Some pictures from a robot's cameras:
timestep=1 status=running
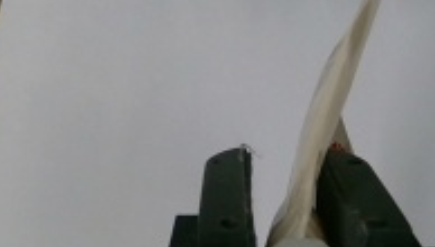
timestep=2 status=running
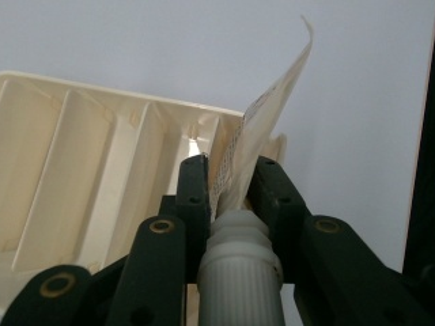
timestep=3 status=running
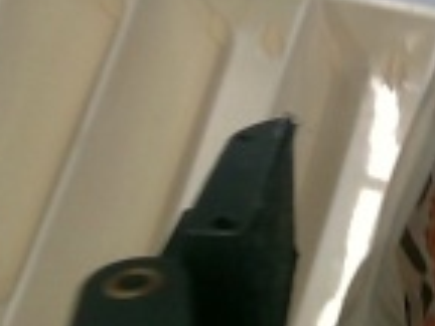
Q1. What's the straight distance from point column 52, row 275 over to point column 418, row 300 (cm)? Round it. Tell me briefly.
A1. roughly 13cm

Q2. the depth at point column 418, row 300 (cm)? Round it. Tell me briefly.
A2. I'd say 14cm.

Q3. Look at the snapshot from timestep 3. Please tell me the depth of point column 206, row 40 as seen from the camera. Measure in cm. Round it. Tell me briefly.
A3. Maybe 26cm.

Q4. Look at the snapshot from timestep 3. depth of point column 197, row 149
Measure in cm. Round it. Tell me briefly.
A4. I'd estimate 27cm.

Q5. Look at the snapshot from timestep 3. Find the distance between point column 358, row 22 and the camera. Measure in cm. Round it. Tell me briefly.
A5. Close to 22cm.

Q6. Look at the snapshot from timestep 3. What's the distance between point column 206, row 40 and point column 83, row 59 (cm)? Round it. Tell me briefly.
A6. Estimated: 5cm.

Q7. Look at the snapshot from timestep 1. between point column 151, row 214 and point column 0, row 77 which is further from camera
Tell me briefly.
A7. The more distant is point column 0, row 77.

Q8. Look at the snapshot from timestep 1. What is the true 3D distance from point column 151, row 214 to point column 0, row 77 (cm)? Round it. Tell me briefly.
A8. My estimate is 21cm.

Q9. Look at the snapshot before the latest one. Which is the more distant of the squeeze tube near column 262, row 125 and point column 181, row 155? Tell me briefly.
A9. Point column 181, row 155 is further away.

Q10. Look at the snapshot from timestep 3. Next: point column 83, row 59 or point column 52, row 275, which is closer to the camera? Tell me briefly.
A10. Point column 52, row 275 is closer.

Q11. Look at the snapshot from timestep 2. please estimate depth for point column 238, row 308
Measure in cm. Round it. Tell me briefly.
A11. That's 6cm.

